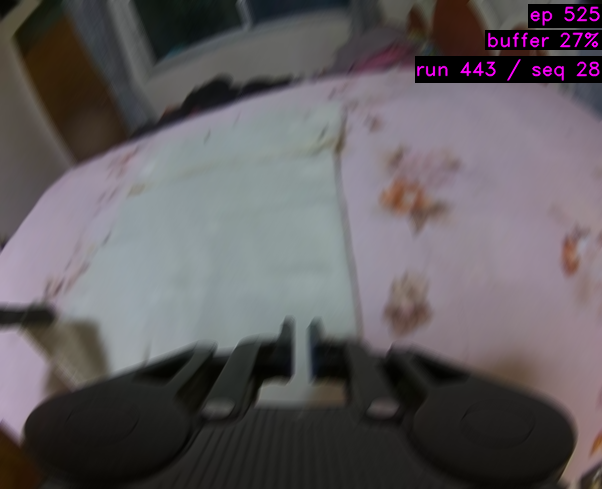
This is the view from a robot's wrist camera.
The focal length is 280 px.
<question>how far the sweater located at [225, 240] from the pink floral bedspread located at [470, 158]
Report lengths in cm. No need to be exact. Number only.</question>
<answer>34</answer>
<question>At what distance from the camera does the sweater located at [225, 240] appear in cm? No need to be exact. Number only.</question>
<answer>31</answer>
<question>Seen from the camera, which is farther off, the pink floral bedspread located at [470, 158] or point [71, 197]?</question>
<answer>point [71, 197]</answer>
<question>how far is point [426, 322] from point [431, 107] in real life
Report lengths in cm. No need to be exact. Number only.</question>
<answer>44</answer>
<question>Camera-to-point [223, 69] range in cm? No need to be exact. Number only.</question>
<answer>172</answer>
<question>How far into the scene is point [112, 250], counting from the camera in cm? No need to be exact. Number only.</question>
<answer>36</answer>
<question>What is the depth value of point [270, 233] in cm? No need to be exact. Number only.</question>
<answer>30</answer>
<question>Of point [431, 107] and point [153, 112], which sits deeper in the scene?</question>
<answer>point [153, 112]</answer>
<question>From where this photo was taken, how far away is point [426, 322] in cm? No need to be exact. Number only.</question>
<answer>20</answer>
